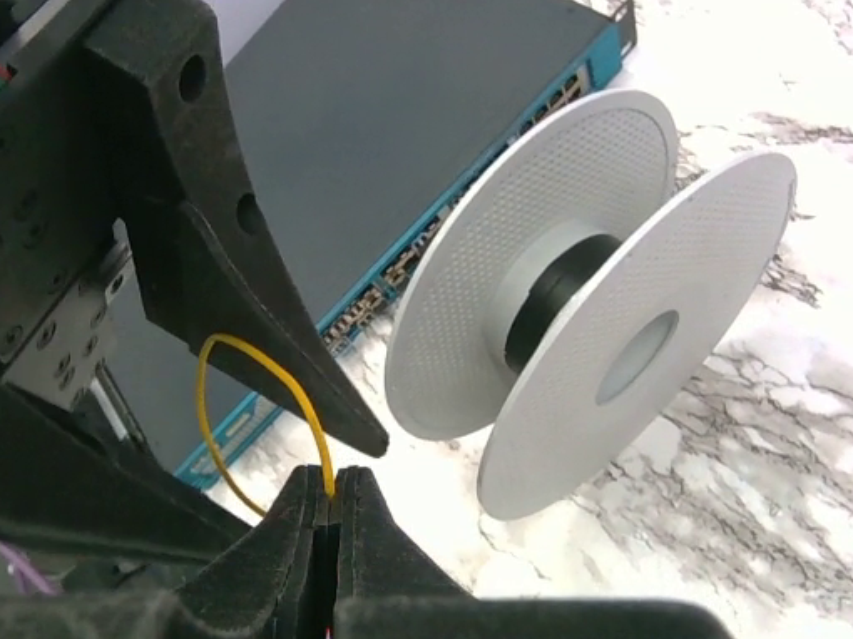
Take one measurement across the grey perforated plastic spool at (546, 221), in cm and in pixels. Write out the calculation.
Real size ≈ 18.4 cm
Endpoints: (393, 415), (647, 94)
Size in the image = sqrt((647 - 393)^2 + (415 - 94)^2) = 409 px
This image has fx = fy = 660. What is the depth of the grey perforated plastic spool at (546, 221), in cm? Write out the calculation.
Distance = focal length * real size / size in the image = 660 * 18.4 / 409 = 29.7 cm
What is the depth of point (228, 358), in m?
0.17
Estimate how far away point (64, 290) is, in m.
0.13
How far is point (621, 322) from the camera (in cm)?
25.5
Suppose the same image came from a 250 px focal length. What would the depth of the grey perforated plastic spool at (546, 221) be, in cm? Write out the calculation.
Distance = focal length * real size / size in the image = 250 * 18.4 / 409 = 11.2 cm
